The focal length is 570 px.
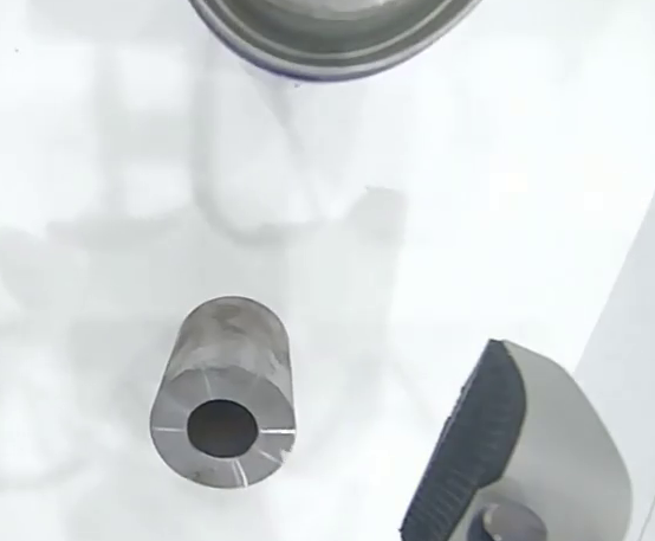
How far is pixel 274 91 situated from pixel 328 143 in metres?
0.021

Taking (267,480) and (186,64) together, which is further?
(267,480)

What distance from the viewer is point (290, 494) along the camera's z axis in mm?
211

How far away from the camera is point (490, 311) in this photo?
0.630ft

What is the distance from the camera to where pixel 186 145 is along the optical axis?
6.56 inches

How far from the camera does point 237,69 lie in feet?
0.529

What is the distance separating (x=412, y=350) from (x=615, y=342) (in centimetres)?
70.9

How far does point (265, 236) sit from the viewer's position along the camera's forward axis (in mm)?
178

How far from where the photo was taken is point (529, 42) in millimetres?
167

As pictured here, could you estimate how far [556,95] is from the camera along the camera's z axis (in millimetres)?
173

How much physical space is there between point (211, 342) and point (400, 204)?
0.070 m

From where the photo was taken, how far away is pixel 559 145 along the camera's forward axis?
0.580ft

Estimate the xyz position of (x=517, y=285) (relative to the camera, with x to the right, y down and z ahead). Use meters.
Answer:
(0.056, 0.007, 0.190)

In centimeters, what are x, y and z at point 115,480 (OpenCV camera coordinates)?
(-8.2, 8.3, 20.5)

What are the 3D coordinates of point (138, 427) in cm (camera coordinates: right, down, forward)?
(-6.9, 6.0, 19.7)

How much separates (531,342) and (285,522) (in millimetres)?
111

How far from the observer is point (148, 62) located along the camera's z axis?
158mm

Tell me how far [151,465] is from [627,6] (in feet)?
0.675

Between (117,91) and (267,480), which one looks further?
(267,480)

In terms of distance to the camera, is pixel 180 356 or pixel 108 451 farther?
pixel 108 451

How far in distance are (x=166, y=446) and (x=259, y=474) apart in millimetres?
26
